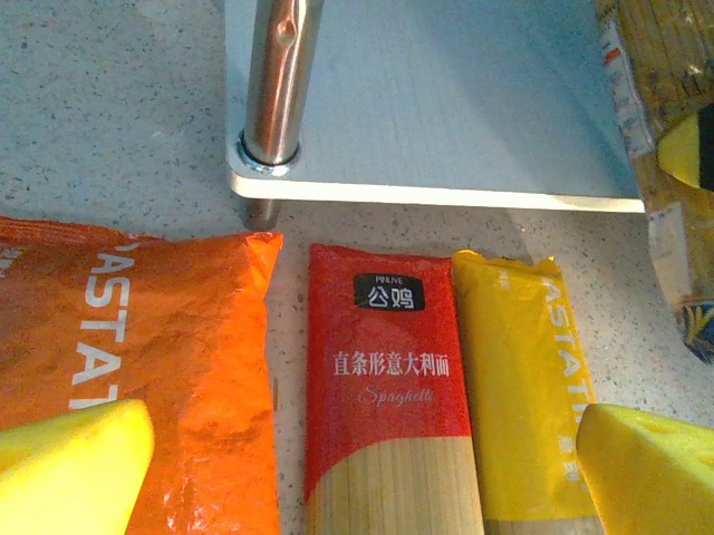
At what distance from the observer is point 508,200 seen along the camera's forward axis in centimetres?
24.2

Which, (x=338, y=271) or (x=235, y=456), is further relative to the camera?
(x=338, y=271)

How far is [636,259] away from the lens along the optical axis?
13.54 inches

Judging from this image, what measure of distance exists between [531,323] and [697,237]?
3.64 inches

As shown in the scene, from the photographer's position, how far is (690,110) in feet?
0.732

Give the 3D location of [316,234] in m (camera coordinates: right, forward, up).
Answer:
(-0.025, 0.271, 0.020)

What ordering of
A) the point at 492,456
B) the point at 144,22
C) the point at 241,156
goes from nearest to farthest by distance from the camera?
the point at 241,156 → the point at 492,456 → the point at 144,22

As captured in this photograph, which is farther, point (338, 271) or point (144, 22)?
point (144, 22)

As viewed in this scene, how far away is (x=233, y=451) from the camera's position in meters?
0.180

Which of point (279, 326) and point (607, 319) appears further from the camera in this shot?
point (607, 319)

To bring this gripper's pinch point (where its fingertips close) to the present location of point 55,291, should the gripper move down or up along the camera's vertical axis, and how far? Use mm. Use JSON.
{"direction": "up", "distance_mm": 25}

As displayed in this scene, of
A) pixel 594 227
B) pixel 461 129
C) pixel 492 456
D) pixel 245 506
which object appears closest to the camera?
pixel 245 506

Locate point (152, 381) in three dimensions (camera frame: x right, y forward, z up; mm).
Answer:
(-81, 171, -46)

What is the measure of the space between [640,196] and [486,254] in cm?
9.7

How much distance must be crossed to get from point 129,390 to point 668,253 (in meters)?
0.266

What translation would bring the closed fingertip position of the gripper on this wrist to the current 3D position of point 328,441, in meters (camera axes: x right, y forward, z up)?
(-0.015, 0.110, -0.048)

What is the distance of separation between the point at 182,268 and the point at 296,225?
9.0 centimetres

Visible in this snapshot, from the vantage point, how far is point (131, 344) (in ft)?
0.565

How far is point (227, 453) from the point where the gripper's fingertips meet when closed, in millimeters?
110

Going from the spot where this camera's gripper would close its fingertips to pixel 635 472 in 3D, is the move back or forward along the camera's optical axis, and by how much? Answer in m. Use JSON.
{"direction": "back", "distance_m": 0.019}

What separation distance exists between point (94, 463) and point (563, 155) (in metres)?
0.278

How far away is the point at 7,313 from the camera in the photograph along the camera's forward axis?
0.531 feet

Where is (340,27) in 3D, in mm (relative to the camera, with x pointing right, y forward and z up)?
(-10, 258, 144)

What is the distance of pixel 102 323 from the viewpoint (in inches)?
6.71

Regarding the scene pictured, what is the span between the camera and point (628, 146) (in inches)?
9.85

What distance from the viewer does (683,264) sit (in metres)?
0.222

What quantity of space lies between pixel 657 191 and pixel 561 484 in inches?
6.35
